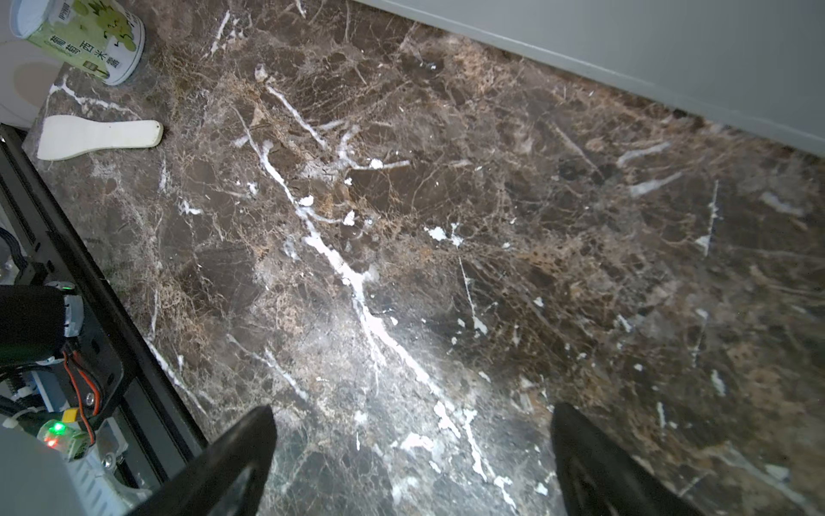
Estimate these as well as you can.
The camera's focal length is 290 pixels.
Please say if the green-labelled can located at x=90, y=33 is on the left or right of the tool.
Should be left.
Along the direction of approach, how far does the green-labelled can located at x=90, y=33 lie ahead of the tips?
0.263 meters.
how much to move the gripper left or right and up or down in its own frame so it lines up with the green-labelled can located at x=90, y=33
It's 0.291 meters to the left and 0.138 meters up in the gripper's frame.
